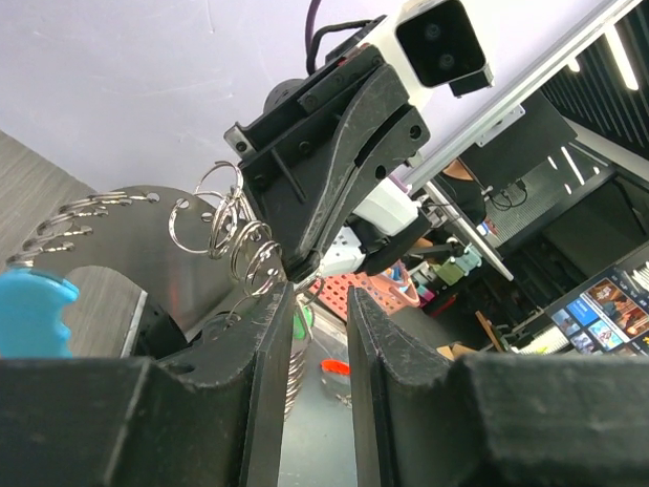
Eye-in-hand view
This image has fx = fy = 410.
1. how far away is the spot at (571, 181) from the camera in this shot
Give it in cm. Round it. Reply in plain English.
From the viewpoint of this photo, the spot at (571, 181) is 507 cm away.
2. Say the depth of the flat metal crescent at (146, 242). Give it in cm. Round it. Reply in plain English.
The flat metal crescent at (146, 242) sits 14 cm from the camera.
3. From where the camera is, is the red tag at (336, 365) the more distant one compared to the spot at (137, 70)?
yes
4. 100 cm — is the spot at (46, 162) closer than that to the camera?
yes
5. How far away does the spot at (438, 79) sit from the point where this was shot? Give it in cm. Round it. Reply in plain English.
Relative to the camera, the spot at (438, 79) sits at a depth of 24 cm.
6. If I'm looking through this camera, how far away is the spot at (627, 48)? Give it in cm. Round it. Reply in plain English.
Seen from the camera, the spot at (627, 48) lies at a depth of 353 cm.
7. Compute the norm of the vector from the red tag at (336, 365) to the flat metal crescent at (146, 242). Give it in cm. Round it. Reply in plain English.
The straight-line distance between the red tag at (336, 365) and the flat metal crescent at (146, 242) is 77 cm.
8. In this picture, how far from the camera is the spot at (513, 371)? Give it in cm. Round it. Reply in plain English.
The distance between the lens and the spot at (513, 371) is 3 cm.
